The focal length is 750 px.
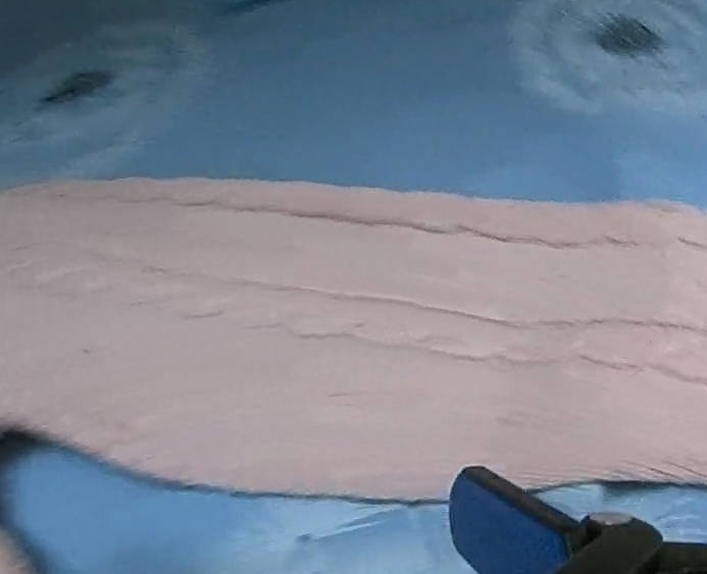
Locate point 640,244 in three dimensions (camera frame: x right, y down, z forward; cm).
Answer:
(8.7, -1.3, 21.8)

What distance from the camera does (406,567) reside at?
16.0 centimetres

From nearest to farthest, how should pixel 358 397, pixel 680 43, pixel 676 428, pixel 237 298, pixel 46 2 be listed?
pixel 676 428, pixel 358 397, pixel 237 298, pixel 680 43, pixel 46 2

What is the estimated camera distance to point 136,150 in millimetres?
319

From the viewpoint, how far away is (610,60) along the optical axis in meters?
0.311

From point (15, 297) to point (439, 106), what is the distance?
178 mm

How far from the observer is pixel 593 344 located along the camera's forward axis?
0.635 feet

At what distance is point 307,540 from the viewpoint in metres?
0.169

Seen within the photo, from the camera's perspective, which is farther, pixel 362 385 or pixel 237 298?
pixel 237 298

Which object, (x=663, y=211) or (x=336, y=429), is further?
(x=663, y=211)

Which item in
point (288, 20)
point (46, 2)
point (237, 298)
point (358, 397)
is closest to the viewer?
point (358, 397)

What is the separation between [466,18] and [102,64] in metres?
0.204

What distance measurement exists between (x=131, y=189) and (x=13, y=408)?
0.101m

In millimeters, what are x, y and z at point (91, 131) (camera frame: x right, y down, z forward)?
(-123, -75, 341)

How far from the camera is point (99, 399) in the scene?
0.201 meters

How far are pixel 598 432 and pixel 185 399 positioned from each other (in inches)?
4.22

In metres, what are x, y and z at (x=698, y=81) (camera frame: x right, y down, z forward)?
(0.153, -0.087, 0.298)

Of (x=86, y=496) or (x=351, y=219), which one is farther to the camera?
(x=351, y=219)

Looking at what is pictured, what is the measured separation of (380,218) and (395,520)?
101 millimetres

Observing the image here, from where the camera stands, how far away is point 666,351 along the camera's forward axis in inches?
7.36

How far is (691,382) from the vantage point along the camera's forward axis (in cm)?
17.8

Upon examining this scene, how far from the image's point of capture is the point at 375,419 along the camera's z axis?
18.7 cm

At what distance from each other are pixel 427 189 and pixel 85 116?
19.1cm
